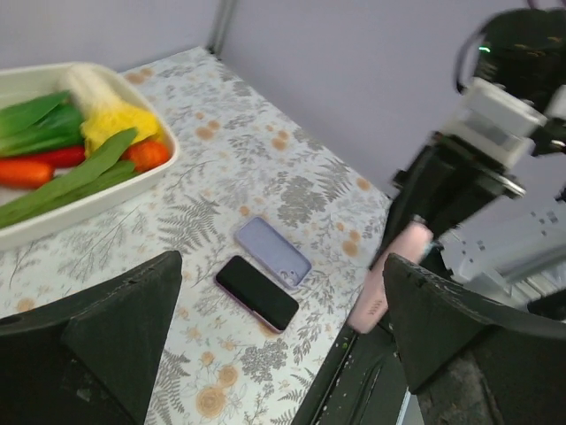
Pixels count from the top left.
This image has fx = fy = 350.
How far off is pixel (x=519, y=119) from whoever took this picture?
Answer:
It's 204 mm away.
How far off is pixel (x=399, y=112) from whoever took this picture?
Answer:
Around 826 mm.
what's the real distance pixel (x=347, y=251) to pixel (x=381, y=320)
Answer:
roughly 155 mm
